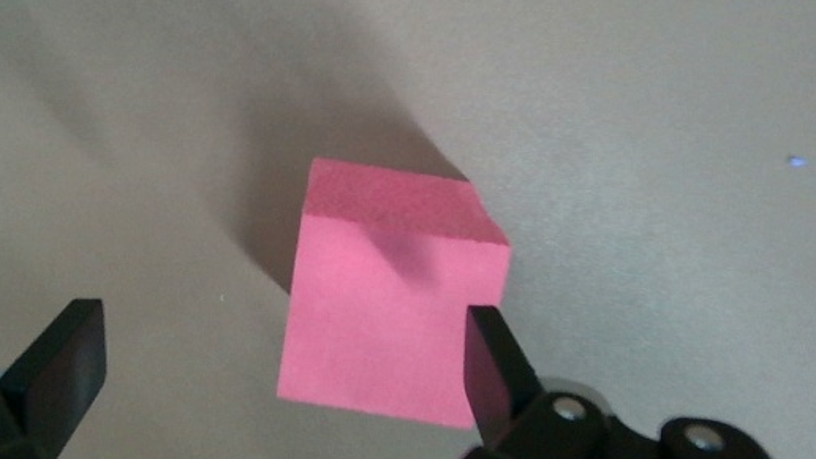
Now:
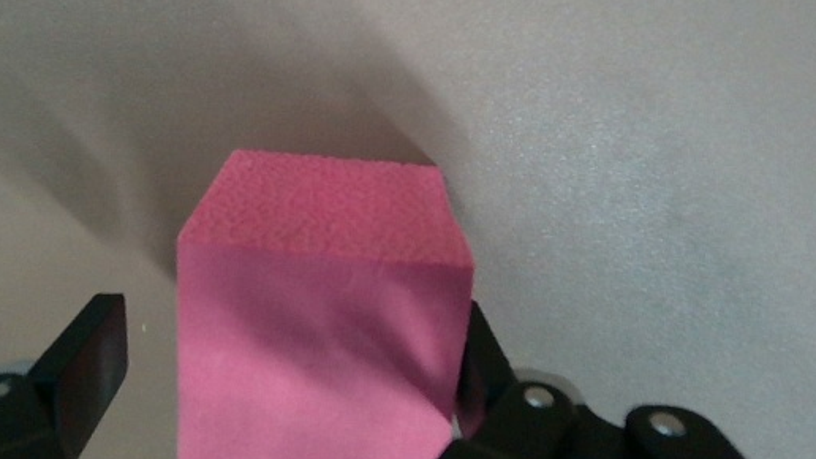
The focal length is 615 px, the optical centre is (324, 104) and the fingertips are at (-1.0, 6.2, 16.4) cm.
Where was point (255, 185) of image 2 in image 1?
[341, 184]
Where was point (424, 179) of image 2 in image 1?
[462, 189]
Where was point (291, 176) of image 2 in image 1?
[365, 179]
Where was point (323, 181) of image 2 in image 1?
[389, 184]
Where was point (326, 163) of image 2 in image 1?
[387, 173]
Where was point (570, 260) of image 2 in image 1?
[565, 262]
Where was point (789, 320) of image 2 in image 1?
[731, 320]
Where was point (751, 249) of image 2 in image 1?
[705, 262]
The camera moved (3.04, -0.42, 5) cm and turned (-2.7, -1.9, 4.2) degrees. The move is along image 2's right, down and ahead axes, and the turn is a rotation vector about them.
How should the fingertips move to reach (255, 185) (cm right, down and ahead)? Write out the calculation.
In image 1: (341, 184)
Lens distortion: small
Without the rotation = (341, 184) rotated by (2.7, 1.9, -4.2) degrees = (366, 153)
Parallax in x = 366 - 255 = 111 px
Pixels from centre = 366 - 324 = 42 px
Depth = (focal length * move right - pixels from centre * move ahead) / parallax = (615 * 3.04 - 42 * 5) / 111 = (1869.6 - 210) / 111 = 1659.6 / 111 = 15.0 cm
Right of the camera = (x - centre x) * depth / focal length = (255 - 324) * 15.0 / 615 = -1.7 cm
Down from the camera = (y - centre y) * depth / focal length = (185 - 104) * 15.0 / 615 = 2.0 cm
From the fingertips = (right, down, depth) - fingertips = (-1.7, 2.0, 15.0) - (-1.0, 6.2, 16.4) = (-0.7, -4.2, -1.4) cm
Is that point where the fingertips would close? no
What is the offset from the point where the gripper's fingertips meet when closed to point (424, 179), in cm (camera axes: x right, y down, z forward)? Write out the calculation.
In image 1: (462, 189)
Lens distortion: small
Without the rotation = (462, 189) rotated by (2.7, 1.9, -4.2) degrees = (488, 149)
Parallax in x = 488 - 424 = 64 px
Pixels from centre = 488 - 324 = 164 px
Depth = (focal length * move right - pixels from centre * move ahead) / parallax = (615 * 3.04 - 164 * 5) / 64 = (1869.6 - 820) / 64 = 1049.6 / 64 = 16.4 cm
Right of the camera = (x - centre x) * depth / focal length = (424 - 324) * 16.4 / 615 = 2.7 cm
Down from the camera = (y - centre y) * depth / focal length = (179 - 104) * 16.4 / 615 = 2.0 cm
From the fingertips = (right, down, depth) - fingertips = (2.7, 2.0, 16.4) - (-1.0, 6.2, 16.4) = (3.7, -4.2, 0.0) cm
Is that point where the fingertips would close? no
